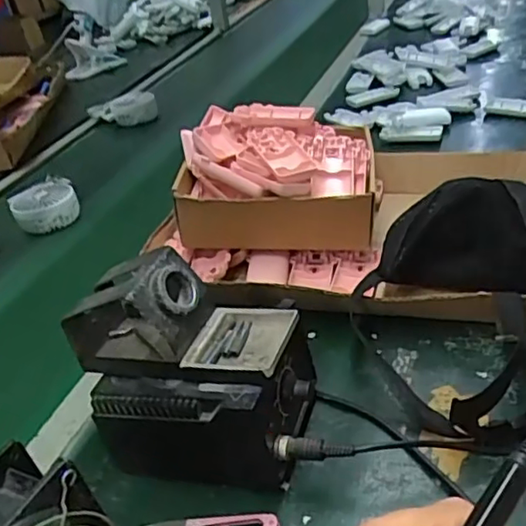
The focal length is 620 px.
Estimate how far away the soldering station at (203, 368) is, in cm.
47.5
